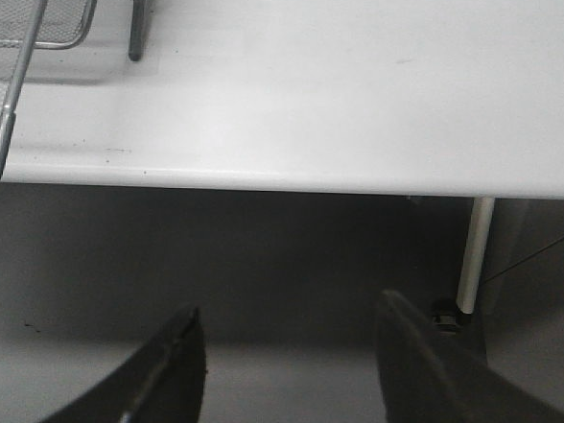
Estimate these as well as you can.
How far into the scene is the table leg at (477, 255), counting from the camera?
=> Around 37.7 inches
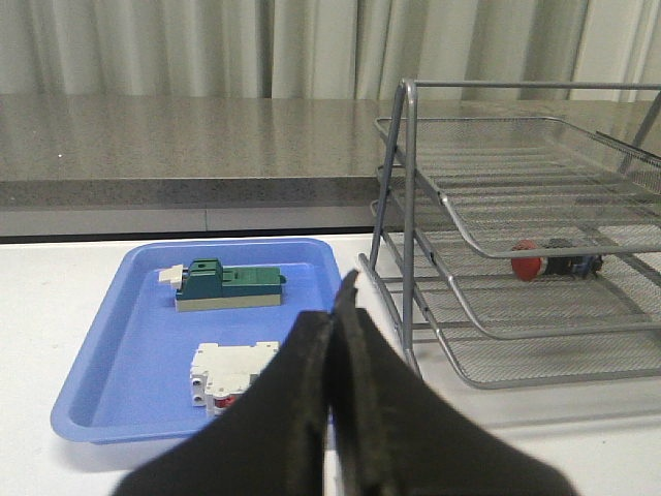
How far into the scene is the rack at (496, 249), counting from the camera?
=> Around 16.7 inches
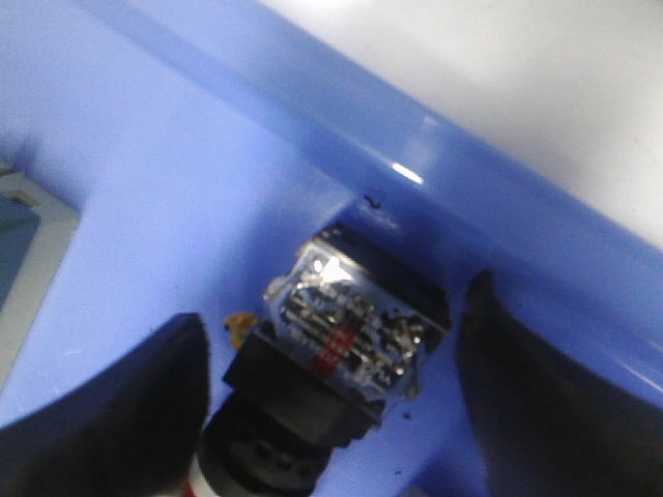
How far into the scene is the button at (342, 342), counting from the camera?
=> Around 4.1 inches
